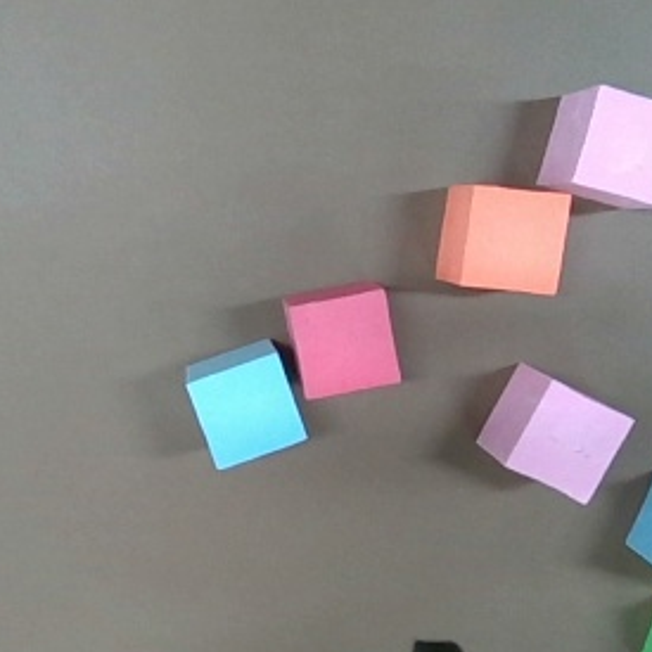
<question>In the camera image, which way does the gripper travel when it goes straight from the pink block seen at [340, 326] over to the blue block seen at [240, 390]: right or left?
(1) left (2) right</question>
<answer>1</answer>
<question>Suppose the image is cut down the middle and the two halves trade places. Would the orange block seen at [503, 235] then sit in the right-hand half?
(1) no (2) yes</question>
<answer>1</answer>
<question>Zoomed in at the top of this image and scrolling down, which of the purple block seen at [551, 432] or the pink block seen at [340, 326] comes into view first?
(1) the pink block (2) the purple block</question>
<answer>1</answer>
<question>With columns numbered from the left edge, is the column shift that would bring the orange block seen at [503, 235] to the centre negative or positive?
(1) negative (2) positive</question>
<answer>1</answer>
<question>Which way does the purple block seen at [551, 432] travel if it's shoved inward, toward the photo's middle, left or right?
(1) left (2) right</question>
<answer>1</answer>
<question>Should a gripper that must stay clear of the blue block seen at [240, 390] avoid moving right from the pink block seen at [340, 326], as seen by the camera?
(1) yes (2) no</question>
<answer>2</answer>
